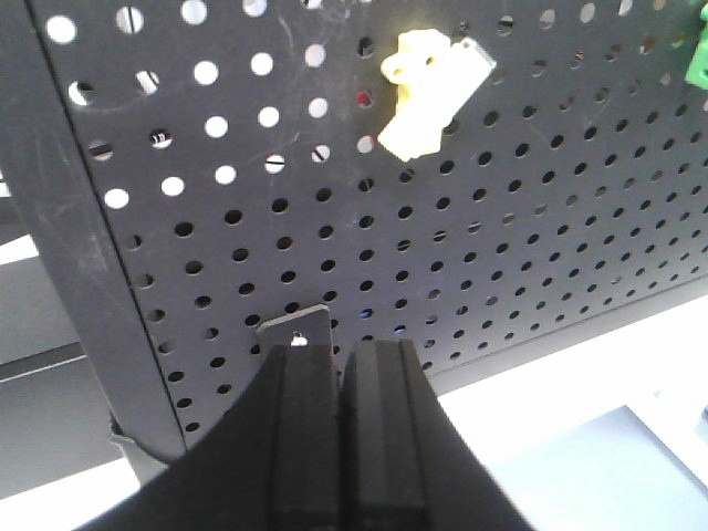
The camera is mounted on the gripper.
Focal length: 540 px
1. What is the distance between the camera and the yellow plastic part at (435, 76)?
Approximately 16.1 centimetres
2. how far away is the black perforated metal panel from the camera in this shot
Approximately 17.3 centimetres
